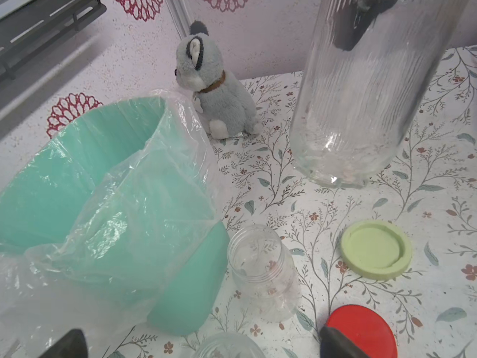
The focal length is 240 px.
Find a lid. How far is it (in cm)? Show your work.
Pixel: (375, 246)
Edges: (376, 220), (376, 279)
Apparent size = 279 - 220 = 59 px
True size ≈ 8.0 cm
Depth = focal length * true size / apparent size = 240 * 8.0 / 59 = 32.5 cm
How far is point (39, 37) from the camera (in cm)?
43.7
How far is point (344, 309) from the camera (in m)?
0.286
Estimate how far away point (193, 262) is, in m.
0.304
